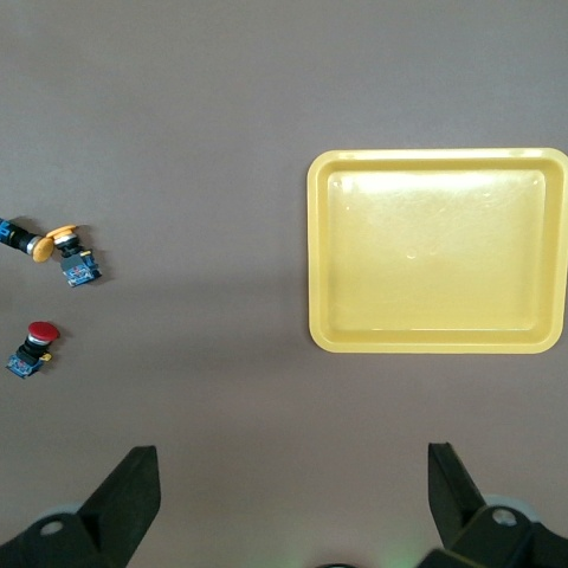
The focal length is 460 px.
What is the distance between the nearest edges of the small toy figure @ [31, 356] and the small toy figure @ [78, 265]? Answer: 7.6 centimeters
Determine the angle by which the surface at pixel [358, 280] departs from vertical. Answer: 90°
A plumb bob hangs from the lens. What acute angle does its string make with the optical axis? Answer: 13°
